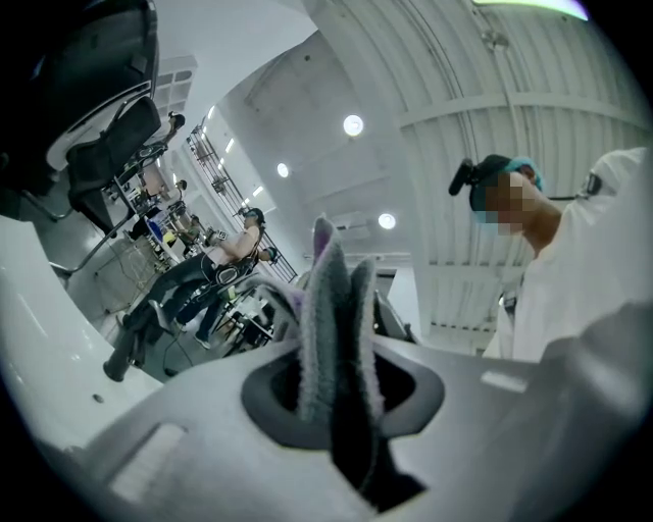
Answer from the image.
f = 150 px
Q: What's the z-distance of the surface at (424, 298) from the camera?
A: around 233 cm
Q: What's the z-distance of the surface at (351, 126) from the camera?
A: around 333 cm
Q: What's the z-distance of the surface at (355, 213) from the camera?
A: around 552 cm
Q: What's the z-distance of the surface at (309, 220) from the camera?
A: around 718 cm
Q: What's the z-distance of the surface at (227, 162) from the camera?
A: around 552 cm
Q: What's the z-distance of the surface at (430, 327) from the camera?
A: around 288 cm
Q: Please tell me the depth of the surface at (204, 174) as seen from the camera.
A: around 385 cm
